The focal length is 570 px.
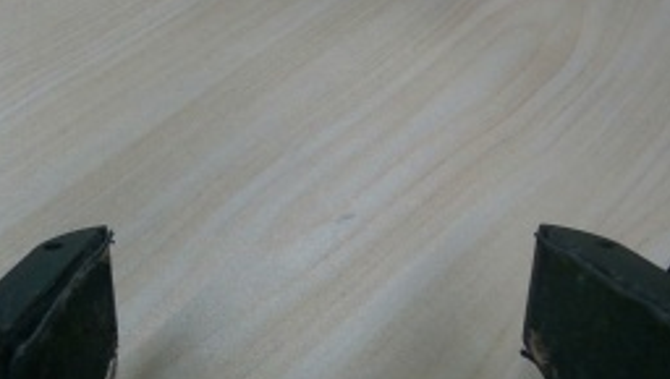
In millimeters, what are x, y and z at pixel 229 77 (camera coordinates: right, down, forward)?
(-29, -30, 153)

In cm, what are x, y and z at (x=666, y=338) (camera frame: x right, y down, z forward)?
(3.8, 1.7, 6.9)

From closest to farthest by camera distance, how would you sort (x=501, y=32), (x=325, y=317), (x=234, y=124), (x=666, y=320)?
(x=666, y=320)
(x=325, y=317)
(x=234, y=124)
(x=501, y=32)

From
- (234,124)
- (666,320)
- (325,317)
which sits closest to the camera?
(666,320)

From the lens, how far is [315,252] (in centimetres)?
12.7

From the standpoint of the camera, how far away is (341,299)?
0.122 metres

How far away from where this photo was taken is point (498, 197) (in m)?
0.140

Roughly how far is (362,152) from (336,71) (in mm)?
28

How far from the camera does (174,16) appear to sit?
0.163 meters

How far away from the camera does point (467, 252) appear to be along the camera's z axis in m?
0.131

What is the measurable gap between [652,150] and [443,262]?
0.066 meters

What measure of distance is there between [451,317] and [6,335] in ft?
0.290

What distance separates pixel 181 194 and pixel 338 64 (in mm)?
58

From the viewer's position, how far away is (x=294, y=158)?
0.460 feet

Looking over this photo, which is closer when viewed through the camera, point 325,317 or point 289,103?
point 325,317

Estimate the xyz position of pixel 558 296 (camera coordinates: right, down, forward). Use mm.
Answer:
(34, 16, 89)

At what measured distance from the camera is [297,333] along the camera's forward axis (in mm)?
117

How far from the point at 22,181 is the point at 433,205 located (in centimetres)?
9.8

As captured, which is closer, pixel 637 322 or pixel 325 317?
pixel 637 322

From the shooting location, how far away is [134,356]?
0.362 ft

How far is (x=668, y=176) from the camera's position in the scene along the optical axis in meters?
0.148

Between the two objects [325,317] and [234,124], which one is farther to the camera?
[234,124]

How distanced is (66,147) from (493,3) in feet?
0.420
